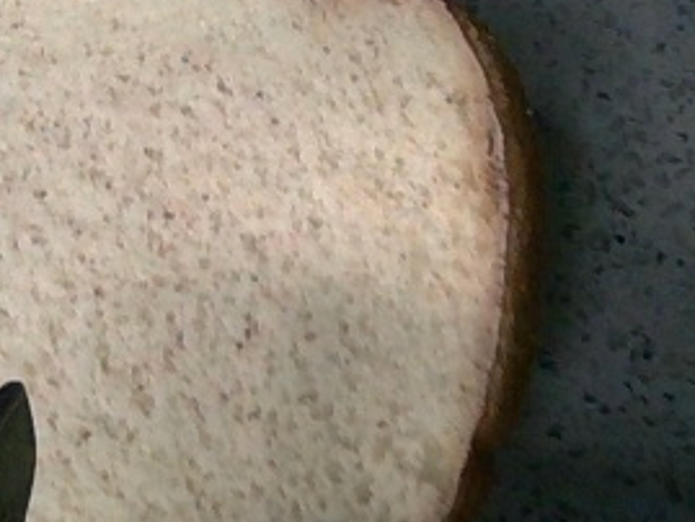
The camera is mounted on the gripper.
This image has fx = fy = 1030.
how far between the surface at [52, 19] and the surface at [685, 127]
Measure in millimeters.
104 mm
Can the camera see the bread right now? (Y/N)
Y
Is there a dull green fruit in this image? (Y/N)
N
